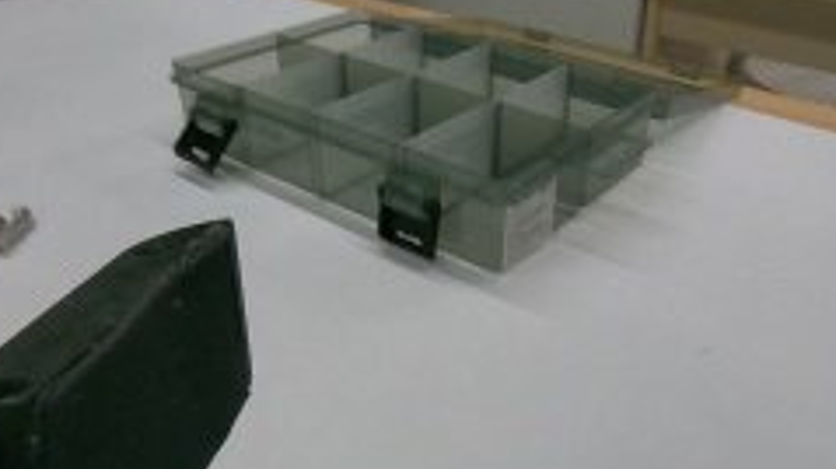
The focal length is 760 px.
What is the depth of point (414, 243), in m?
0.293
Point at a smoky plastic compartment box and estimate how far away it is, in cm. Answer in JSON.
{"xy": [463, 134], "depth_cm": 31.7}
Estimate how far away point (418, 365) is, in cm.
24.3
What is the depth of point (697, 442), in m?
0.219
